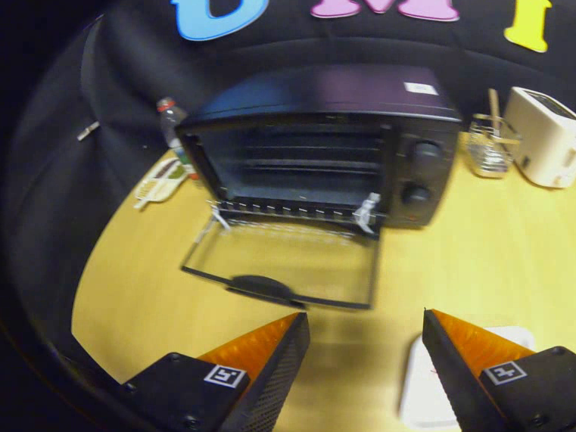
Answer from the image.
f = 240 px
> Of the point at x=451, y=33 and the wooden table at pixel x=521, y=258, which is a longer way from the camera?
the point at x=451, y=33
> Of the point at x=378, y=296 and the point at x=213, y=137, which is a longer way from the camera?
the point at x=213, y=137
> Of the point at x=308, y=368 and the point at x=235, y=209, which is a longer way from the camera?
the point at x=235, y=209
> Of the point at x=396, y=353 and the point at x=370, y=254, which is a longer way from the camera?
the point at x=370, y=254
> What's the z-distance of the white toaster at pixel x=551, y=137 from the camera?
17.8 cm
